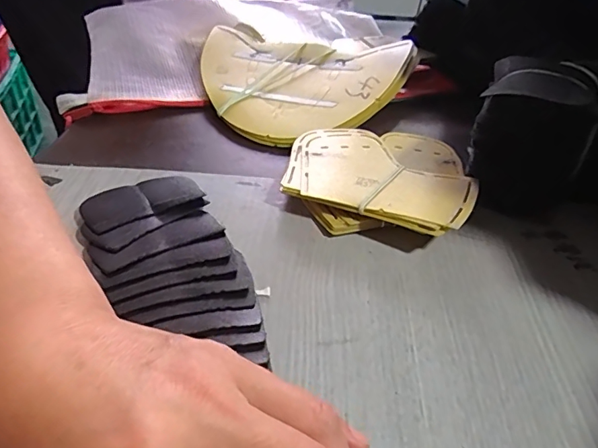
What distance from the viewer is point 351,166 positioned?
13.79 inches

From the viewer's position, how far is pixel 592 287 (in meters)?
0.297

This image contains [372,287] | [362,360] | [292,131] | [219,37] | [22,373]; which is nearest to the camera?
[22,373]

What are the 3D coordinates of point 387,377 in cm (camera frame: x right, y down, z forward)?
(4.4, 7.6, 23.5)

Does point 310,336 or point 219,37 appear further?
point 219,37

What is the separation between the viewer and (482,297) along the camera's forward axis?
11.07 inches

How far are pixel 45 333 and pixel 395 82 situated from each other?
0.375 meters

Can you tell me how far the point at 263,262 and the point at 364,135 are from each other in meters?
0.151

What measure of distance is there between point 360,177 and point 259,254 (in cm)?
9.4

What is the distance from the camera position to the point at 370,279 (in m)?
0.285

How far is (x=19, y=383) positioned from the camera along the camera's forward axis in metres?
0.154

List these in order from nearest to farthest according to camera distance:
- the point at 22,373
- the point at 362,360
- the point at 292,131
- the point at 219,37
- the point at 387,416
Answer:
the point at 22,373 < the point at 387,416 < the point at 362,360 < the point at 292,131 < the point at 219,37

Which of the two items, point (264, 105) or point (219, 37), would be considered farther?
point (219, 37)

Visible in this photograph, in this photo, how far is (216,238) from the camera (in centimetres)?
29.2

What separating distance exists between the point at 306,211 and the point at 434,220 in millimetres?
84

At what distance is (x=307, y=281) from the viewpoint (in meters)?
0.279

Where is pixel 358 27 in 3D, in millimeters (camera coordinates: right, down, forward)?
(74, -241, 604)

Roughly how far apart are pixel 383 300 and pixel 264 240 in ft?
0.276

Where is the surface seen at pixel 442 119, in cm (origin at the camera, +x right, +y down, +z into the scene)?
(13.8, -10.0, 46.6)

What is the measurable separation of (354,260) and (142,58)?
1.163ft

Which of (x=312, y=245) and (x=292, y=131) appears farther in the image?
(x=292, y=131)

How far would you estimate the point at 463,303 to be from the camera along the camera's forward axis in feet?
0.905

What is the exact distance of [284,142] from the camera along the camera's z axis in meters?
0.398
